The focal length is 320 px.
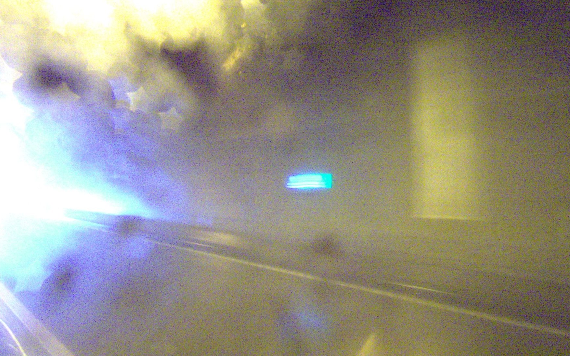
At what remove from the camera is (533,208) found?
4831 millimetres

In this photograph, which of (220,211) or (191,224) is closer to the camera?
(220,211)

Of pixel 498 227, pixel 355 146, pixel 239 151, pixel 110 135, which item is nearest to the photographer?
pixel 498 227

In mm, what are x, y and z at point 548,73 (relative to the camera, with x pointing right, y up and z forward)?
(3683, 1417, 4693)

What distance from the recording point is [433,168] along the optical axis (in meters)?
5.69

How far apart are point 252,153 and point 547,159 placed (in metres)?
5.92

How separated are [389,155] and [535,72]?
238 cm

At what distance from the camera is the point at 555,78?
15.2ft

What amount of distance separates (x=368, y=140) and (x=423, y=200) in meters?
1.51

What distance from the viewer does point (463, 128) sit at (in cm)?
540

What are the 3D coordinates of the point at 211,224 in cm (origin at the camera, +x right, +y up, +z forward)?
(-214, -131, 926)

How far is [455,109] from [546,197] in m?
1.77

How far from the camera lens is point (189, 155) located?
1020 cm

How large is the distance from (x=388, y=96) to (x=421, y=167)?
1.40 m

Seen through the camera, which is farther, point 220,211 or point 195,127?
point 195,127

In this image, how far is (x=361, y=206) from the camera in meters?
6.47

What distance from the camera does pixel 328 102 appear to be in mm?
6901

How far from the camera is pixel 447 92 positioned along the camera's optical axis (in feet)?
18.0

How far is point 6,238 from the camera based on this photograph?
29.4ft

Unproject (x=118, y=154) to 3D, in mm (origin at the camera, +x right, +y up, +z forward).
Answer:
(-7255, 992, 13788)

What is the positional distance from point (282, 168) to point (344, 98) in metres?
2.19

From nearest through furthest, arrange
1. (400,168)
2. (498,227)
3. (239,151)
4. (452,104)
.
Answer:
(498,227)
(452,104)
(400,168)
(239,151)

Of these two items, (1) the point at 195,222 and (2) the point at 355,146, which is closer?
(2) the point at 355,146
